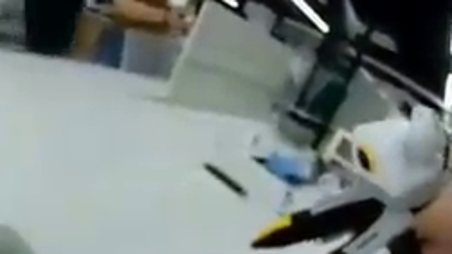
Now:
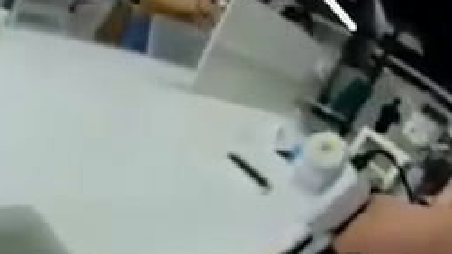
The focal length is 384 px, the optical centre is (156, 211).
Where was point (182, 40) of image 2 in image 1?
[156, 53]
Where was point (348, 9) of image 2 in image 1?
[320, 12]
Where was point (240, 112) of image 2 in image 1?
[215, 121]
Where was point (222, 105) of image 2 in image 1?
[197, 115]
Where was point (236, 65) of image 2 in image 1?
[210, 75]
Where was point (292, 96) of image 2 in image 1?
[267, 102]
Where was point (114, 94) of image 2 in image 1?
[89, 111]
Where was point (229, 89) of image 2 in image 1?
[203, 99]
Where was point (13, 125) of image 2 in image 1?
out of view
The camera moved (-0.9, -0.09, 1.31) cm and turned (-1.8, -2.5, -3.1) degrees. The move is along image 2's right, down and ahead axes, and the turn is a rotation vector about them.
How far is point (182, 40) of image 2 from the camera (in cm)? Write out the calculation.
Match in image 1: (156, 53)
Lens distortion: too large to triangulate
Depth by eye ≈ 153.6 cm
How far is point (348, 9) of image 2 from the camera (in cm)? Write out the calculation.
Match in image 1: (320, 12)
Lens distortion: too large to triangulate
Depth by eye ≈ 439.3 cm
